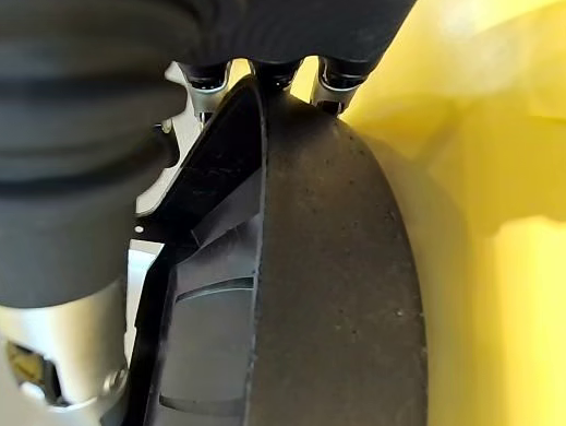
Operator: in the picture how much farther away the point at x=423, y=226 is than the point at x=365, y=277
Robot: 2.0 inches
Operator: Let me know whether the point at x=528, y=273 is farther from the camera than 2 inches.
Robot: yes
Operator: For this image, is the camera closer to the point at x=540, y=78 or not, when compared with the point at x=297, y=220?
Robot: no
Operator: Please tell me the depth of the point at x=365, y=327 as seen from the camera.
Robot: 2.7 inches
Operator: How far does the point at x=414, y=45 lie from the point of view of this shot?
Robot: 5.9 inches
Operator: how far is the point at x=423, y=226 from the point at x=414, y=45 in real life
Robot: 3.0 inches
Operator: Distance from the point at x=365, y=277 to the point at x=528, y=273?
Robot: 2.0 inches
